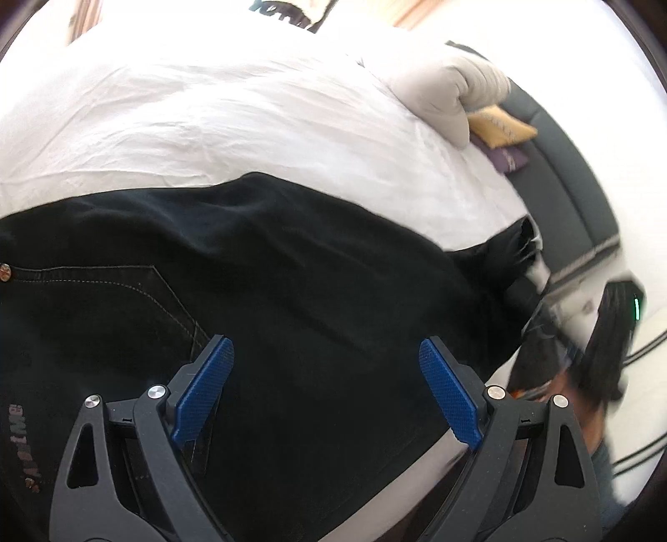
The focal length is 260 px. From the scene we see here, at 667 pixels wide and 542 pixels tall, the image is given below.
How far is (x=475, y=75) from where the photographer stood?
2.244 feet

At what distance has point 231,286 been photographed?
159 mm

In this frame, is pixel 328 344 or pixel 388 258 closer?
pixel 328 344

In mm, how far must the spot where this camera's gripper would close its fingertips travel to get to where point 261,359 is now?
51

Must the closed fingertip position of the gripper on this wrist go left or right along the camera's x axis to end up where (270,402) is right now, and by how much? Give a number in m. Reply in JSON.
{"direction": "left", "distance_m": 0.036}

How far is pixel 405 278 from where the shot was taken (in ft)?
0.851

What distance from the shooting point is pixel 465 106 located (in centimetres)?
86.8

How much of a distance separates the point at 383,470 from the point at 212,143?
0.328 meters

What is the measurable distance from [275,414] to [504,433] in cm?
13.0

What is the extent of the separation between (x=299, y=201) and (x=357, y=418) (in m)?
0.185

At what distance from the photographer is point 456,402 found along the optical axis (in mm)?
71

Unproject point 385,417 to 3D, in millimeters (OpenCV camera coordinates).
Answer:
(46, 119, 178)

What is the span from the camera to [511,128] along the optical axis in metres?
0.993

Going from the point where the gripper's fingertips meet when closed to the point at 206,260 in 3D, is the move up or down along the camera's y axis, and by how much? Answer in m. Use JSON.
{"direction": "up", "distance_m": 0.041}

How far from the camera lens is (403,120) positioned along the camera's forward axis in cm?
69.6

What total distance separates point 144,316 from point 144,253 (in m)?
0.040

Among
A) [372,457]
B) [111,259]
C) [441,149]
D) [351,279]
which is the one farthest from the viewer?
[441,149]

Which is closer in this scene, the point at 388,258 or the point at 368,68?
the point at 388,258

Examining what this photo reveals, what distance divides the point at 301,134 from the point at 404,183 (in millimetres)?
204

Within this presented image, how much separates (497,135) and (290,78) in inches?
48.20

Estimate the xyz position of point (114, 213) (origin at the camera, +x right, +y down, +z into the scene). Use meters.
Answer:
(-0.142, -0.037, 0.121)

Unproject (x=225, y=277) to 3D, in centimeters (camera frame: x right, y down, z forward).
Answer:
(-6.8, 0.5, 15.9)

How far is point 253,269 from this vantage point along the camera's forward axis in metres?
0.173

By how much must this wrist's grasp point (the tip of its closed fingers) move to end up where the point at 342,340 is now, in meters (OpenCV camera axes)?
(0.010, 0.020, 0.061)

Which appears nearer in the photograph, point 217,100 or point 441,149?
point 217,100

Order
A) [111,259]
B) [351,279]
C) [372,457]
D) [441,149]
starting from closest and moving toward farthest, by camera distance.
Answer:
1. [111,259]
2. [372,457]
3. [351,279]
4. [441,149]

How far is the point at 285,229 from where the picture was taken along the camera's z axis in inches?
7.64
